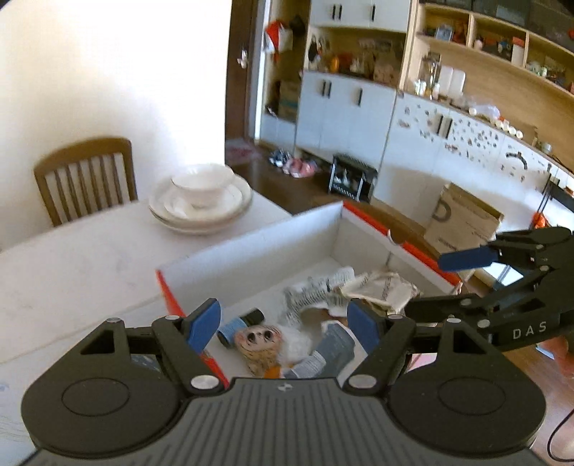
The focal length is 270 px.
Question: Estimate how far from the lens pixel (240, 296) is. In metres, please.
Answer: 0.36

Question: Next, the distance between pixel (330, 162) and pixel (104, 44). In metres, please.
Answer: 2.06

Question: What's the depth to pixel (288, 129) in metres?
Answer: 2.66

Question: Would pixel (480, 216) be farther from the viewpoint than pixel (154, 103)?
Answer: yes

Question: From where this photo was taken, how far away is pixel (330, 162) in metres?
Answer: 2.38

Question: I need to know which of pixel (104, 44) and pixel (311, 141) is farther from the camera.
Answer: pixel (311, 141)

Question: Could you work out the distance between pixel (311, 141) and pixel (154, 103) in metres?
Answer: 1.74

